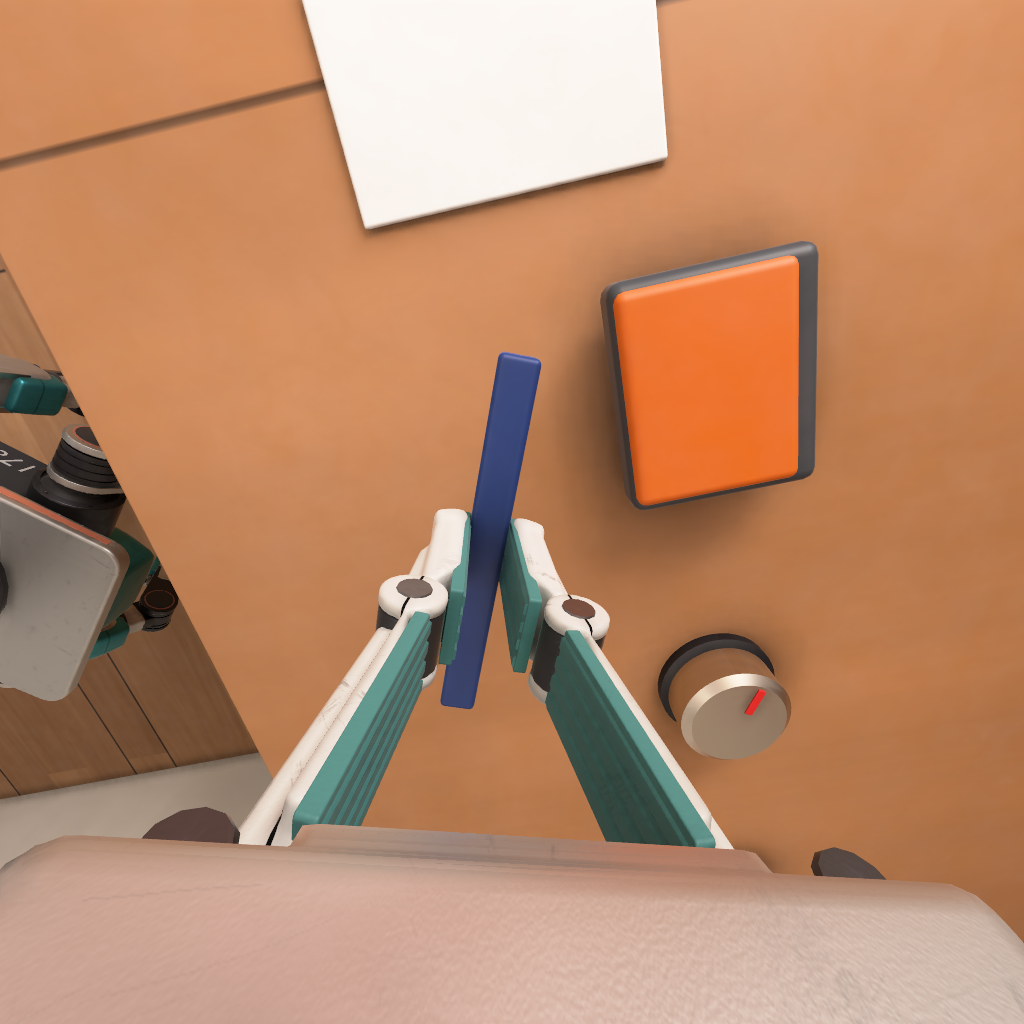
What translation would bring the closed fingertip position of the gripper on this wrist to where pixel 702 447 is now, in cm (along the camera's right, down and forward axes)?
(11.6, -5.5, 10.9)

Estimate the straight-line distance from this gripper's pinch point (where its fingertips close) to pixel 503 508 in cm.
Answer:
2.0

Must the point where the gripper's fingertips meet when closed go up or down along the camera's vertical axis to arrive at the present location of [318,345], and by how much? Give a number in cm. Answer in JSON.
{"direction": "up", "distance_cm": 11.9}

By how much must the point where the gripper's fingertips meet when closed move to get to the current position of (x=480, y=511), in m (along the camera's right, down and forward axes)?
(-0.002, -0.018, 0.001)

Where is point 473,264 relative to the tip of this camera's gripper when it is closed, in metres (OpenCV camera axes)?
(-0.013, -0.161, 0.116)

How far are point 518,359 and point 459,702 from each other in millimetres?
135

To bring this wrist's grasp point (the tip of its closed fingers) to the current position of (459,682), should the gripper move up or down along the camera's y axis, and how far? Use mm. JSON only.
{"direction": "down", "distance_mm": 50}

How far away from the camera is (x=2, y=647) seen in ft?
2.362

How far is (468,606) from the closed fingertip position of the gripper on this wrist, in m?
0.024

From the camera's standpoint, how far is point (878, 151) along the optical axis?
0.272 metres

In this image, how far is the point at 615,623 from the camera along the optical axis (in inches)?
14.88

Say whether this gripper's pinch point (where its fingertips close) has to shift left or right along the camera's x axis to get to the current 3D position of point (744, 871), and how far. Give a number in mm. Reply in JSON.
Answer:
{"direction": "right", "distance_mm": 35}

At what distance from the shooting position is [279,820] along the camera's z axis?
68 millimetres

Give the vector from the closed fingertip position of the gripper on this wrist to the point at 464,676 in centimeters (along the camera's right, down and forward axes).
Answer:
(-1.0, 4.7, 2.5)

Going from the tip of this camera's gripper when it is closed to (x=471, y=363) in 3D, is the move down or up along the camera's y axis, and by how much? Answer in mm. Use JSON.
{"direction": "up", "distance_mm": 110}

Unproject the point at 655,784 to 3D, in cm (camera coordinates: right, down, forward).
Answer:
(2.4, 4.5, 8.3)

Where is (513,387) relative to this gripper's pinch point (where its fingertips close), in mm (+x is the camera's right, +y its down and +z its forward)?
(9, -58, -13)

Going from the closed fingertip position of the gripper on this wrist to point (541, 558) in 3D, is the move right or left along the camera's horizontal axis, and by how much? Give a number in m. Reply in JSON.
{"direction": "right", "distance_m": 0.018}
